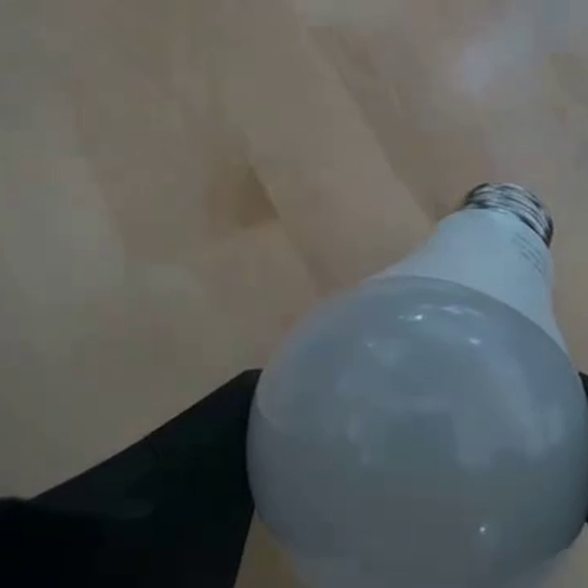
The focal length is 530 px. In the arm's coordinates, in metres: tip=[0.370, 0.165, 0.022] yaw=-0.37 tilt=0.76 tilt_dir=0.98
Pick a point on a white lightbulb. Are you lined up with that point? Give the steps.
White lightbulb: at (417, 432)
Where the gripper would land, going straight down: (413, 386)
Gap right in the picture ≈ -0.010 m
Gap up in the picture ≈ -0.013 m
Picture right, in the arm's axes = (cos(yaw), sin(yaw)) = (cos(-0.37), sin(-0.37)) = (0.932, -0.362)
Picture up, in the arm's axes = (-sin(yaw), cos(yaw)) = (0.362, 0.932)
Move = gap right × picture right + gap up × picture up = -0.010 × (0.932, -0.362) + (-0.013) × (0.362, 0.932) = (-0.014, -0.008) m
New position = tip + move = (0.370, 0.165) + (-0.014, -0.008) = (0.356, 0.157) m
Length of the move = √((-0.014)² + (-0.008)²) = 0.016 m
Lined up (within 0.02 m)? 0.016 < 0.02, so yes
